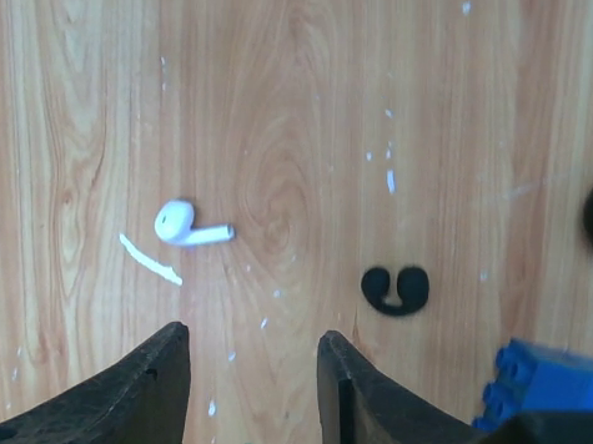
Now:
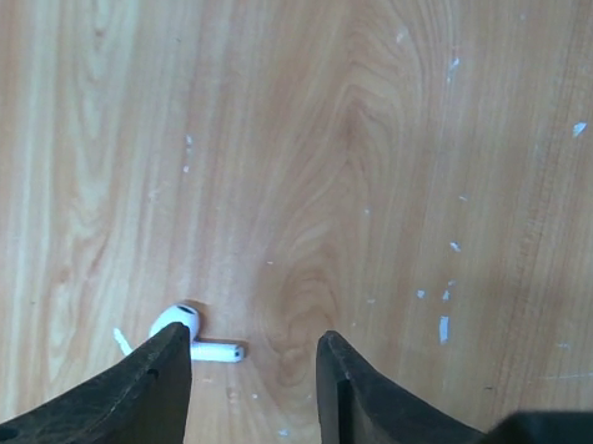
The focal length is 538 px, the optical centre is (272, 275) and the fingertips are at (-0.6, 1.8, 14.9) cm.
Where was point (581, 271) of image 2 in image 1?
[484, 117]
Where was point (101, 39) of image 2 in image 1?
out of view
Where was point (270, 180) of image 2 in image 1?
[236, 84]
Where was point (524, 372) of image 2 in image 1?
[456, 202]
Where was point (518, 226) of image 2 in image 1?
[434, 90]
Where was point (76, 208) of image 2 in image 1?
[71, 135]
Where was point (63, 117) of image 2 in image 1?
[48, 57]
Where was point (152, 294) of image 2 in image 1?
[149, 198]
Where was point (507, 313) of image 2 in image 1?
[436, 160]
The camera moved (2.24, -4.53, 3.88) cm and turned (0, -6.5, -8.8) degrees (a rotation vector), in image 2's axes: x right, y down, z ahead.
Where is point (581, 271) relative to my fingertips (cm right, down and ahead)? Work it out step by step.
In image 1: (484, 117)
Lens distortion: small
Corrected for the turn = (484, 117) rotated by (0, 6.5, 8.8) degrees = (581, 149)
Shift in y = 149 − 271 = -122 px
Pixels from centre = 149 − 275 = -126 px
Depth = (focal length × move down − pixels from centre × move ahead) ÷ shift = (538 × (-4.53) − (-126) × 3.88) ÷ (-122) = (-2437.14 − (-488.88)) ÷ (-122) = -1948.26 ÷ (-122) = 16.0 cm
Right of the camera = (x − centre x) × depth ÷ focal length = (581 − 272) × 16.0 ÷ 538 = 9.2 cm
Down from the camera = (y − centre y) × depth ÷ focal length = (271 − 275) × 16.0 ÷ 538 = -0.1 cm
Offset = (right, down, depth) − fingertips = (9.2, -0.1, 16.0) − (-0.6, 1.8, 14.9) = (9.8, -1.9, 1.1) cm
Between the fingers? no
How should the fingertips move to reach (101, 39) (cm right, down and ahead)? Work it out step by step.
In image 1: out of view, so can't triangulate
Estimated depth ≈ 18.4 cm
Right of the camera = (x − centre x) × depth ÷ focal length = (101 − 272) × 18.4 ÷ 538 = -5.8 cm
Down from the camera = (y − centre y) × depth ÷ focal length = (39 − 275) × 18.4 ÷ 538 = -8.1 cm
Offset = (right, down, depth) − fingertips = (-5.8, -8.1, 18.4) − (-0.6, 1.8, 14.9) = (-5.2, -9.9, 3.5) cm
Between the fingers? no
